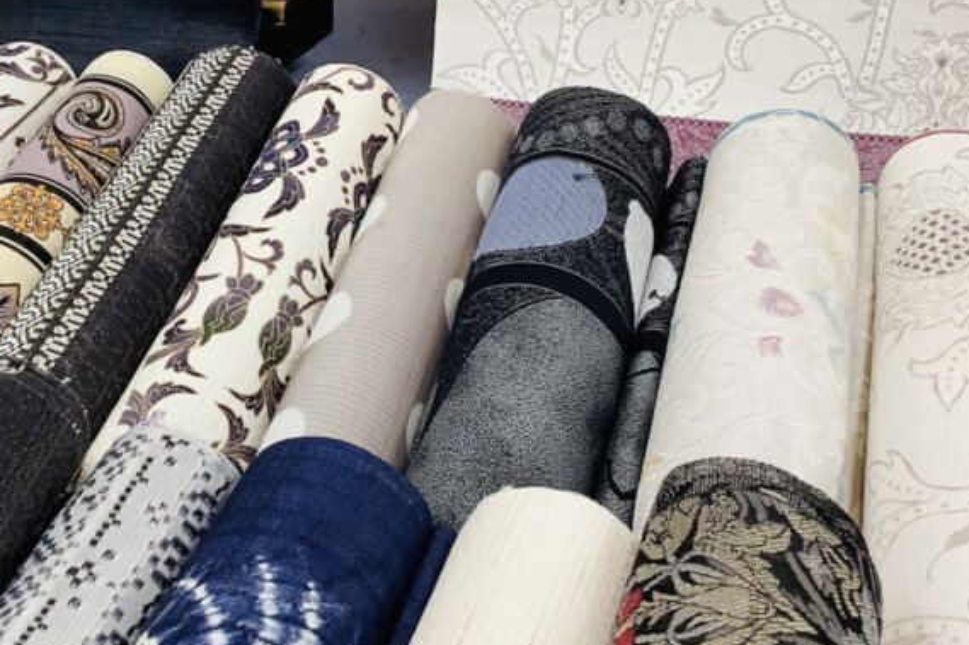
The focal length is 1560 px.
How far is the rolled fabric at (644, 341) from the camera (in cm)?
64.9
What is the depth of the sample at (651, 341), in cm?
64.9
